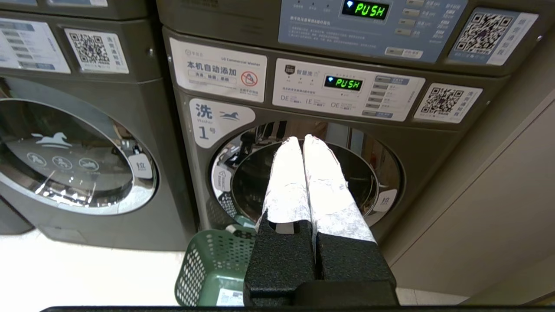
Farther one, pixel (442, 49) or pixel (222, 80)? Use a full sentence. Checking pixel (442, 49) against pixel (222, 80), the farther from the camera turns out to be pixel (222, 80).
Calculate the distance from pixel (399, 141) to pixel (60, 232). Use a full sentence. distance from pixel (399, 141) to pixel (60, 232) is roughly 51.0 inches
Please determine how far apart pixel (442, 49) and pixel (168, 28) are. Use a full sentence. The real-world distance between pixel (442, 49) and pixel (168, 28) is approximately 19.3 inches.
